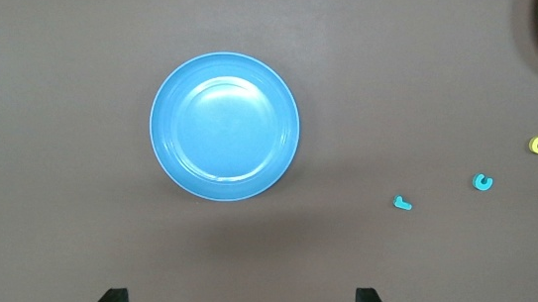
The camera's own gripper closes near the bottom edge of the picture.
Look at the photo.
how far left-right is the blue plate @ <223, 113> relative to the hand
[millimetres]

About 50 mm to the left, I think.

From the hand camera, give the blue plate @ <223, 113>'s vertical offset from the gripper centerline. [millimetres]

Estimate: 83 mm up.

